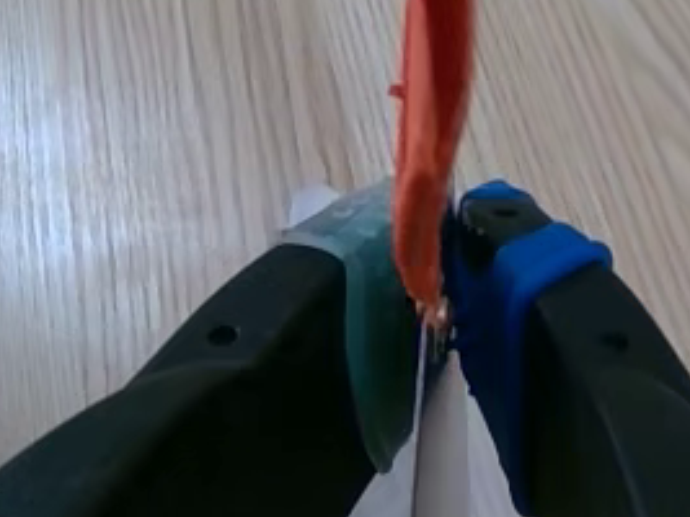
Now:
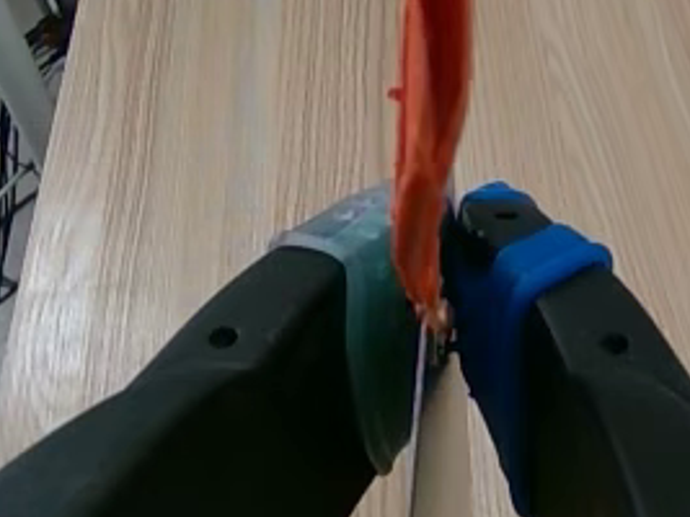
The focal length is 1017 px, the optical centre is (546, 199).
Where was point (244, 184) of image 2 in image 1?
out of view
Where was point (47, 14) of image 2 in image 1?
out of view
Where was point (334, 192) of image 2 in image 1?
out of view
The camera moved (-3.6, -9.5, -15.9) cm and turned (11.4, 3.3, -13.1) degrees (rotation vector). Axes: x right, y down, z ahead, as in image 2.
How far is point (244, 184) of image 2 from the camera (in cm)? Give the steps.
Match in image 1: out of view, so can't triangulate
Depth ≈ 53.4 cm
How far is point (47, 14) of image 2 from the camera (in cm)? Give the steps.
Match in image 1: out of view, so can't triangulate
Depth ≈ 117.1 cm
